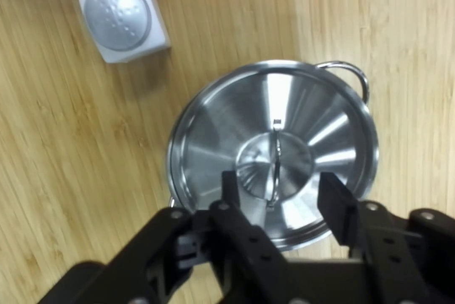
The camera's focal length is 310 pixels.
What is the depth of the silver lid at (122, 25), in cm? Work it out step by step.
Real size ≈ 3.0 cm
Edge pixels: (87, 25), (150, 25)
Size in the image = 150 - 87 = 63 px
Distance = focal length × real size / size in the image = 310 × 3.0 / 63 = 14.8 cm
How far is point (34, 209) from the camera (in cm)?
25.2
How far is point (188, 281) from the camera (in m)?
0.28
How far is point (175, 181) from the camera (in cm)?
18.8
